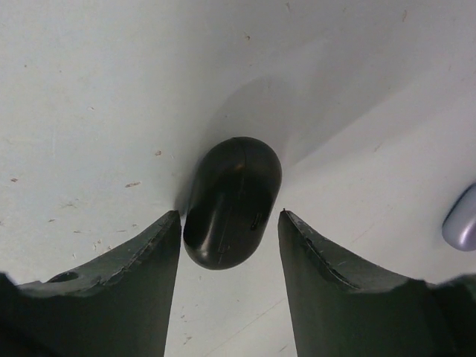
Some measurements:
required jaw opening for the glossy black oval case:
3.7 cm.
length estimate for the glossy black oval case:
6.2 cm.
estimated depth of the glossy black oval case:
13.0 cm.
